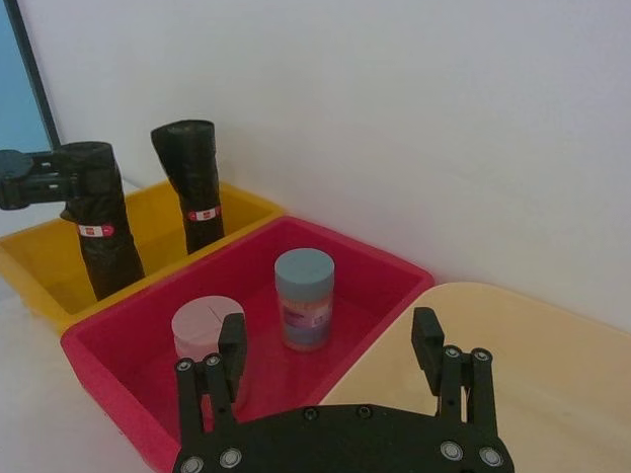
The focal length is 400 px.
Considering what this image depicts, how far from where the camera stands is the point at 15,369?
33.2 cm

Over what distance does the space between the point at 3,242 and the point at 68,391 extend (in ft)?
0.538

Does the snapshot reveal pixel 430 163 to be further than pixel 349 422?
Yes

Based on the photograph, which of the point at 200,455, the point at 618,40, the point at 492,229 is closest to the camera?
the point at 200,455

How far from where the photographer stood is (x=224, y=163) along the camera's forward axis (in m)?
0.483

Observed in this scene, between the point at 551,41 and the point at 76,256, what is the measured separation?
470 millimetres

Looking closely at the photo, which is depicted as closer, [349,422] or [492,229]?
[349,422]

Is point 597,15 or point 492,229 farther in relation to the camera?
point 492,229

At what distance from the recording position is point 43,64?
0.694 metres

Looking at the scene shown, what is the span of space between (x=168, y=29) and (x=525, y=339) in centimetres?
47.3

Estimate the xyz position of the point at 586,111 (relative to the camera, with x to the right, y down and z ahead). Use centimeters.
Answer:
(16.5, -7.6, 23.9)

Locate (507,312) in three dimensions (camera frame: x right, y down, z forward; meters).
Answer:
(0.147, 0.058, 0.304)

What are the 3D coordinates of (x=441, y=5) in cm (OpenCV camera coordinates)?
(8.5, -15.6, 26.5)

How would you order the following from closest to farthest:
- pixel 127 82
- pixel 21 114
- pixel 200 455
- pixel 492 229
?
pixel 200 455
pixel 492 229
pixel 127 82
pixel 21 114

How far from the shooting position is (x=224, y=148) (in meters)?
0.471

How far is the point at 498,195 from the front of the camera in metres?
0.294

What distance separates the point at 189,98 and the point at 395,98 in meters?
0.271

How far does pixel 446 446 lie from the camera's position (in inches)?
4.00

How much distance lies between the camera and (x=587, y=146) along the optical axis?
24.6 centimetres

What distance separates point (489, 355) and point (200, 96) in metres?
0.423

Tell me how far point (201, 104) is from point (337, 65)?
20.2 cm

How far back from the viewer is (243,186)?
0.476m

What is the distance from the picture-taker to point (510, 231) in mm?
299
